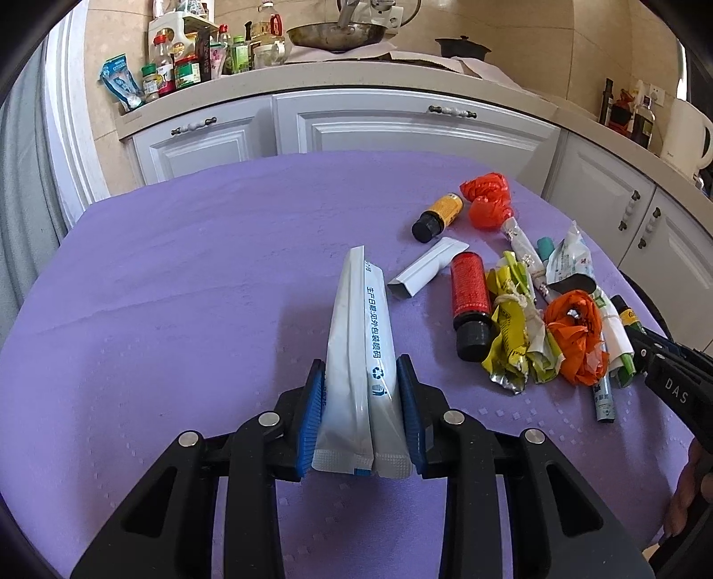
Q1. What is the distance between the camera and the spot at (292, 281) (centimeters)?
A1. Roughly 18.1 cm

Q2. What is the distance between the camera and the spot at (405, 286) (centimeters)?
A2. Roughly 16.2 cm

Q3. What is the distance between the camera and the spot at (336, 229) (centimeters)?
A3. Roughly 22.7 cm

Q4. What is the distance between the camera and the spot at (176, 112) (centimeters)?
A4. Roughly 40.4 cm

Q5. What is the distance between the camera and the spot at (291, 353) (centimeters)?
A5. Roughly 14.1 cm

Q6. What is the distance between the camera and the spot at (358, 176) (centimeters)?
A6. Roughly 31.4 cm

